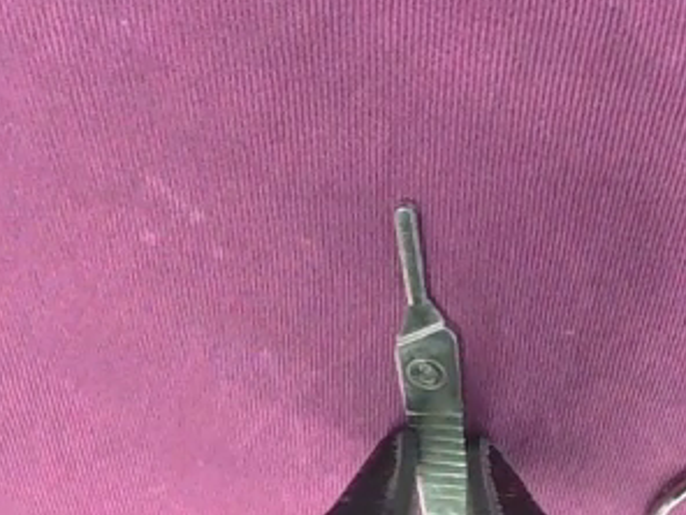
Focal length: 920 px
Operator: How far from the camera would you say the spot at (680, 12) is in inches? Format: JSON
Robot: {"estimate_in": 3.7}
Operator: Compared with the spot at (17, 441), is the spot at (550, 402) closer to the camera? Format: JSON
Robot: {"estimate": true}
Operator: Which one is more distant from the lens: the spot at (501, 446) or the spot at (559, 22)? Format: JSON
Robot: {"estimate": "spot at (501, 446)"}
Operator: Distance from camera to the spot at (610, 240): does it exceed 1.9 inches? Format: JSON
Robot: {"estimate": true}
